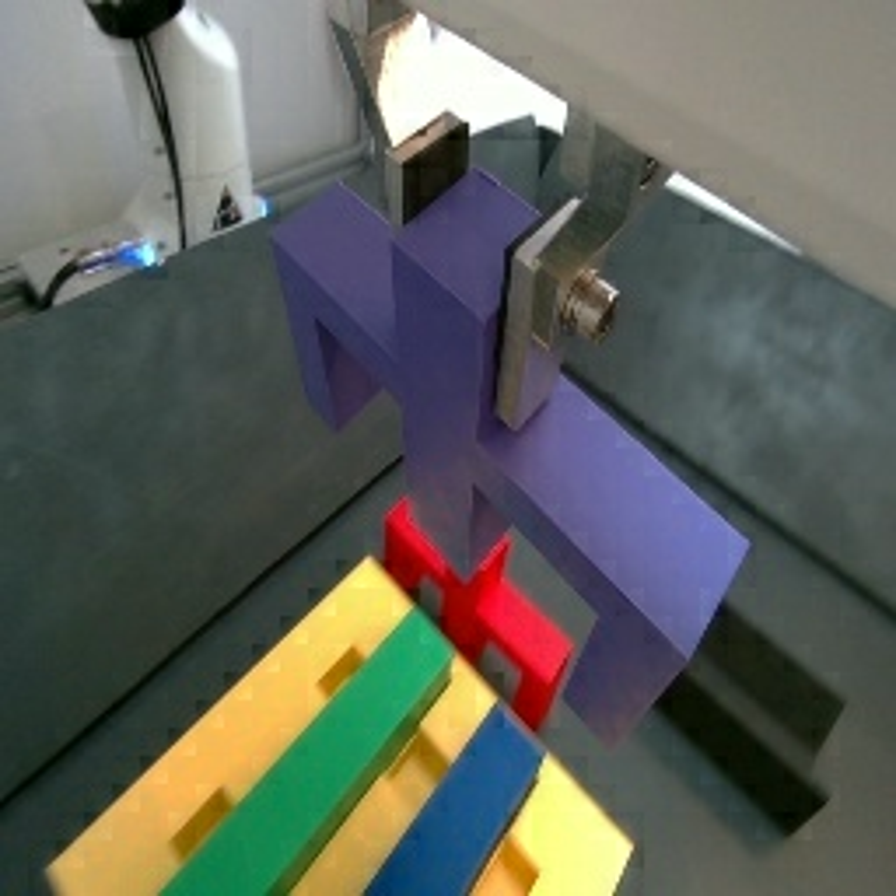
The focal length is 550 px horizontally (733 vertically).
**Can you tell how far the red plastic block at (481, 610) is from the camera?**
Roughly 39.0 cm

